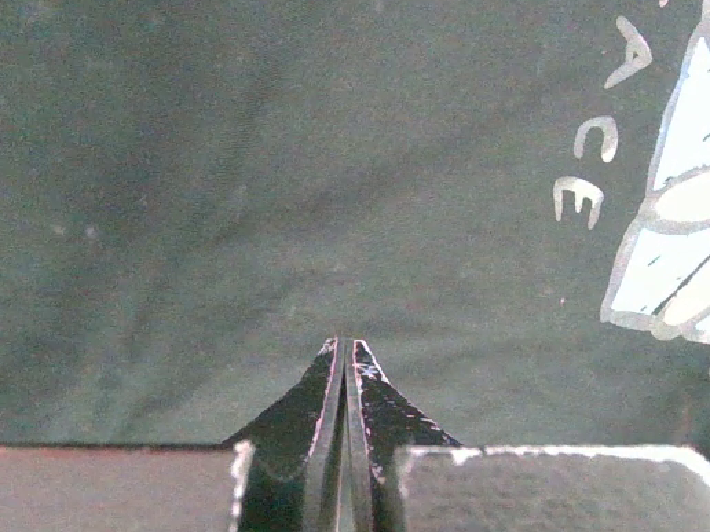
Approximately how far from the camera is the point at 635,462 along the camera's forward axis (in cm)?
3.3

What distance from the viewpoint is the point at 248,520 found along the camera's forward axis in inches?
1.34

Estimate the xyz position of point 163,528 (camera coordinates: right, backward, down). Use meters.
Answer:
(-0.011, -0.030, 0.015)

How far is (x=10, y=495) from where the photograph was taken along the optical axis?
0.102 feet

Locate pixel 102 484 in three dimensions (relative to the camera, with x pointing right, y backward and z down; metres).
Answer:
(-0.015, -0.032, 0.013)

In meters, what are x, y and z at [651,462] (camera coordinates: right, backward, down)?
(0.018, -0.033, 0.012)

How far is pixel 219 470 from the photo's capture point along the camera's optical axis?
0.107 feet

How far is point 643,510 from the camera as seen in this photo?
0.100ft

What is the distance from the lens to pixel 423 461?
33mm

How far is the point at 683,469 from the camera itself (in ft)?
0.108

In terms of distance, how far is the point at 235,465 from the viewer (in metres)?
0.034

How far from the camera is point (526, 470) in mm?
33
